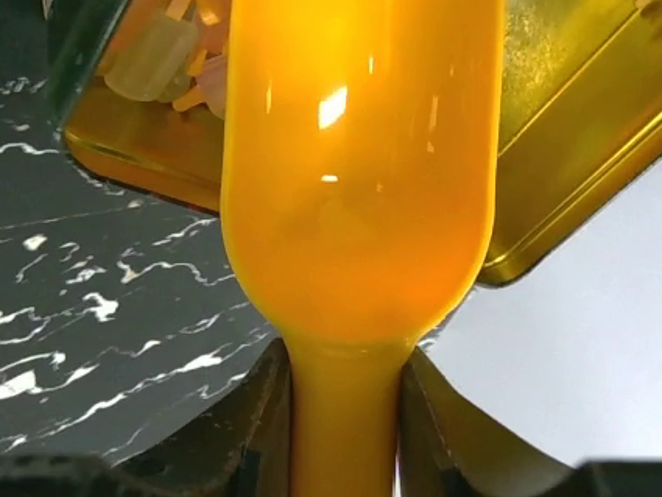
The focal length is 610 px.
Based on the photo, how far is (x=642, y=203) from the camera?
1.605ft

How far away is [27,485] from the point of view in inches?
1.65

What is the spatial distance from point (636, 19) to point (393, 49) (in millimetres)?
147

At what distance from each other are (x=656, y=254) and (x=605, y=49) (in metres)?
0.33

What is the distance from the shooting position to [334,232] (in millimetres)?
109

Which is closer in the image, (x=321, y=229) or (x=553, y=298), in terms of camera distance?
(x=321, y=229)

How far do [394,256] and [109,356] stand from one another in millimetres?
211

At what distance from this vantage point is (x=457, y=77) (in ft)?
0.36

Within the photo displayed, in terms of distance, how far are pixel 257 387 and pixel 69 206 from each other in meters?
0.13

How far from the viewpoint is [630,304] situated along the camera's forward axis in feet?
1.68

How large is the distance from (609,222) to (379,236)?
0.46 metres

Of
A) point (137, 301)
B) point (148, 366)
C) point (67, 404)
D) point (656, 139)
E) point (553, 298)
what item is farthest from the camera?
point (553, 298)

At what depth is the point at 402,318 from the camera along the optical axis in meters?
0.11

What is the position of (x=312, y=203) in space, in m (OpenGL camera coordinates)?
(-0.003, 0.008, -0.109)

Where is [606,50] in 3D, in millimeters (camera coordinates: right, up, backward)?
(98, 70, -215)

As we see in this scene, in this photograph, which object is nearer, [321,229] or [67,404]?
[321,229]

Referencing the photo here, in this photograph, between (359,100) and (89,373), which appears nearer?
(359,100)

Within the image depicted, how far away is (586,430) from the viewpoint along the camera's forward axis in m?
0.56

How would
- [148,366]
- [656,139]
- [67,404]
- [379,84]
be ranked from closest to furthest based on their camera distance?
[379,84] → [656,139] → [67,404] → [148,366]

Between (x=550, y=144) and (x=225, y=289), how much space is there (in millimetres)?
167

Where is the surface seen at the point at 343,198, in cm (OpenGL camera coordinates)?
(0.2, 0.9, -10.8)

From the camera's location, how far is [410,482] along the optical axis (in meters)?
0.10

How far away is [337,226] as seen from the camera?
0.358ft
